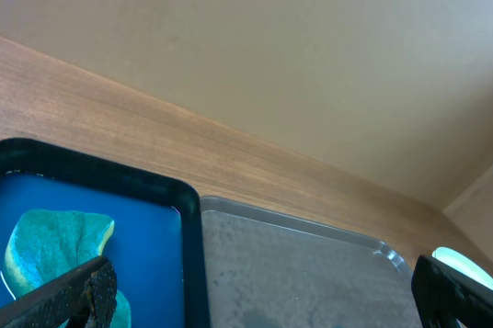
Input: Current distance from fingertips to the green sponge? Use inches.
Output: Roughly 7.8 inches.
